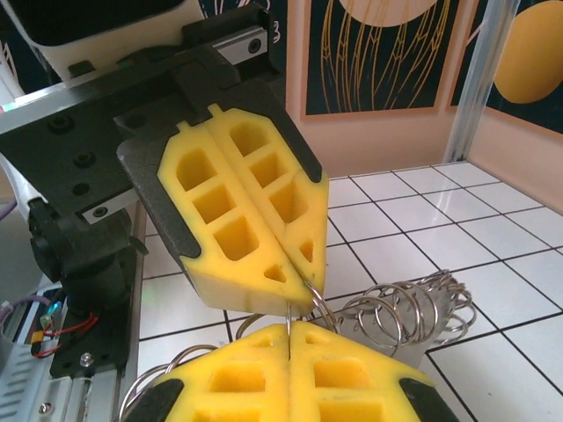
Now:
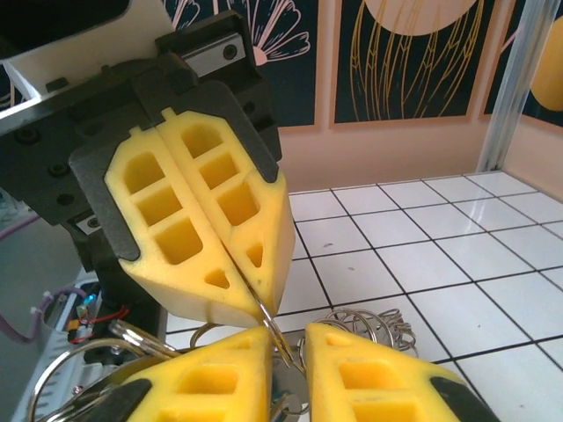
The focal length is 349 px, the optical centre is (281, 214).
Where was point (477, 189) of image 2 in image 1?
[444, 180]
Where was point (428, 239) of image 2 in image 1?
[400, 232]
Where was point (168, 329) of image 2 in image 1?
[141, 335]
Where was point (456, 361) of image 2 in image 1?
[429, 354]
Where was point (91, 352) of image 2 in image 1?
[58, 365]
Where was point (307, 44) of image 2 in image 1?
[277, 34]
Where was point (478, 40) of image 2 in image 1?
[446, 32]
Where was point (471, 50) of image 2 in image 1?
[438, 43]
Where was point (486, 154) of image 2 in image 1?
[453, 145]
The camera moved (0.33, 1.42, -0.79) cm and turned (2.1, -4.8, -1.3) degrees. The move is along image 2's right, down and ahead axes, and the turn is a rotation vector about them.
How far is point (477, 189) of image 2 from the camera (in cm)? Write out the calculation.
Same point in image 1: (444, 180)
Lens distortion: small
With the camera's turn undone = (444, 180) rotated by (-2.1, 4.8, 1.3) degrees = (481, 196)
Shift in y = 196 - 189 = 7 px, too small to triangulate
Depth: about 69.5 cm
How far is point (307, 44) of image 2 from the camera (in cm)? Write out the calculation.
Same point in image 1: (277, 34)
Lens distortion: small
With the camera's turn undone = (277, 34) rotated by (-2.1, 4.8, 1.3) degrees = (310, 50)
Shift in y = 50 - 44 = 6 px, too small to triangulate
Depth: about 63.2 cm
